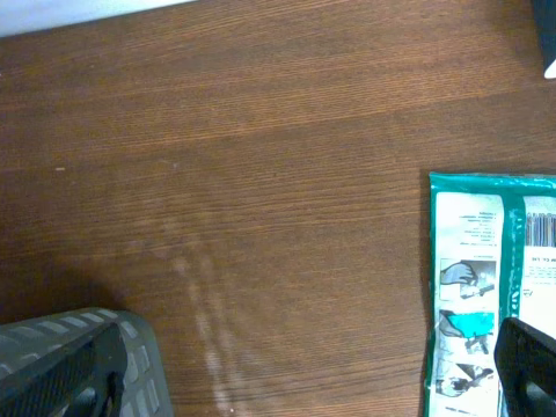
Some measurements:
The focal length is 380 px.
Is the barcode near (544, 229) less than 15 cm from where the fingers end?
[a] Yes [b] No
[b] No
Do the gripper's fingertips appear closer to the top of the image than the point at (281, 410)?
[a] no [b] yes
[b] yes
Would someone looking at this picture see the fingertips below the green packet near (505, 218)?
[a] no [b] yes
[b] yes
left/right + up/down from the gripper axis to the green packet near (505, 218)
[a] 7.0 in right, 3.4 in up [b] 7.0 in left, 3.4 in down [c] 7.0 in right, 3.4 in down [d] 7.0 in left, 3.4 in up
[c] 7.0 in right, 3.4 in down
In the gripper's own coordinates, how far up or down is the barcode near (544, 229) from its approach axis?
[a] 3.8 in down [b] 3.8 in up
[a] 3.8 in down
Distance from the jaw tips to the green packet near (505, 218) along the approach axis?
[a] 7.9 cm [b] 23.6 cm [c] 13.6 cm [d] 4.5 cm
[b] 23.6 cm
